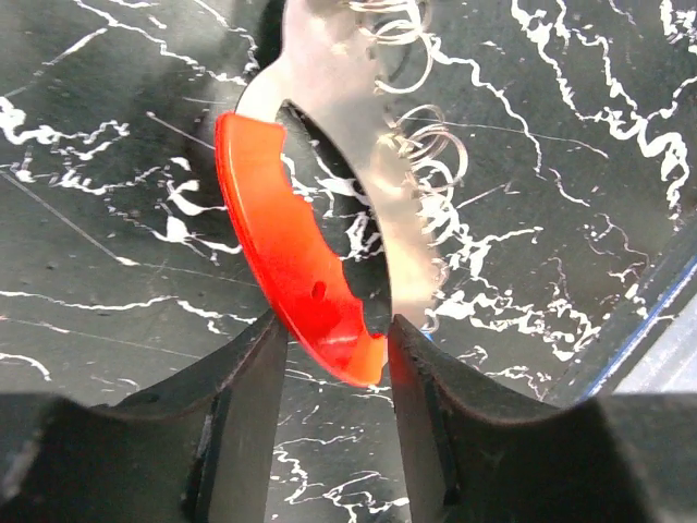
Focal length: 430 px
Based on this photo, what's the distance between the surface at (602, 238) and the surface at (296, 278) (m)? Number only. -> 0.245
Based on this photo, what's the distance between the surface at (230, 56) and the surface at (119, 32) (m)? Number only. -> 0.031
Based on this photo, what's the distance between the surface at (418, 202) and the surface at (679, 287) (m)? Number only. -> 0.340
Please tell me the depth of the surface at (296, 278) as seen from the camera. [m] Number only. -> 0.131
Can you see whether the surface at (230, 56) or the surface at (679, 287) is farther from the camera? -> surface at (679, 287)
